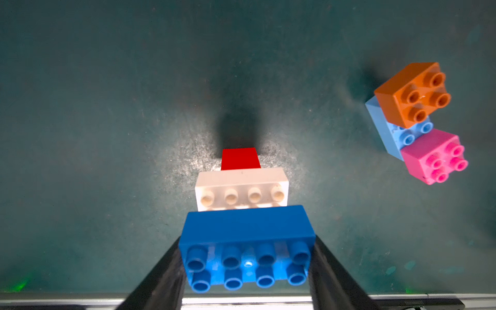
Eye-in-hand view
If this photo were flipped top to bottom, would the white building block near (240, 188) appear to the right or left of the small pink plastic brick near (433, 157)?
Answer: left
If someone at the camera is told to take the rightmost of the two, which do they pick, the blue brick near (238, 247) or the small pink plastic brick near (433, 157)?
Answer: the small pink plastic brick
